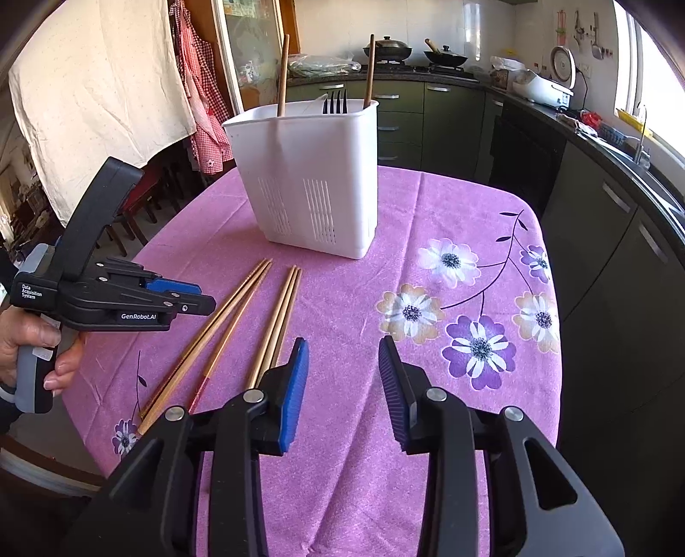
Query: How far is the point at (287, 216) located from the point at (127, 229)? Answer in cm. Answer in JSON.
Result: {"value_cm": 225.3}
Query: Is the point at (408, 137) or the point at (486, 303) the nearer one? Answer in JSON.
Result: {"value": "point at (486, 303)"}
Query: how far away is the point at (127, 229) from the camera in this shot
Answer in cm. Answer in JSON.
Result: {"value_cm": 165.7}
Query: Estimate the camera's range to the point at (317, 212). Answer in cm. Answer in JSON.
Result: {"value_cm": 24.8}
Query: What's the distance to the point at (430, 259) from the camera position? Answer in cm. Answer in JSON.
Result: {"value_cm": 27.4}
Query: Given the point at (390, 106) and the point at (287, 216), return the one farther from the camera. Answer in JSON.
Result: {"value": "point at (390, 106)"}
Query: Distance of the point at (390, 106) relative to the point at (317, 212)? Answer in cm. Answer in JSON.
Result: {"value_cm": 151.5}
